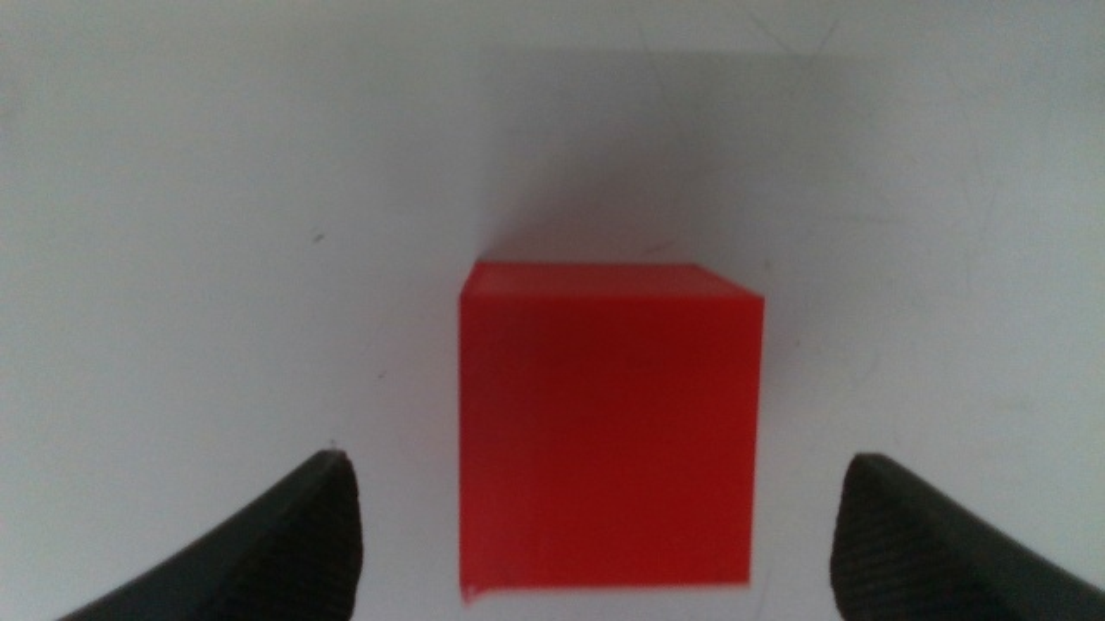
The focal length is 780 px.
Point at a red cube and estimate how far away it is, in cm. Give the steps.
Pixel: (612, 347)
Edges: (460, 430), (755, 430)
Apparent span = 755 − 460 = 295 px
Real span ≈ 5.1 cm
Distance from the camera = focal length × real span / apparent span = 780 × 5.1 / 295 = 13.5 cm
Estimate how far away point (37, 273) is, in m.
0.16
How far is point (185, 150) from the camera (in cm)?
15.9
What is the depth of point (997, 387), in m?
0.18
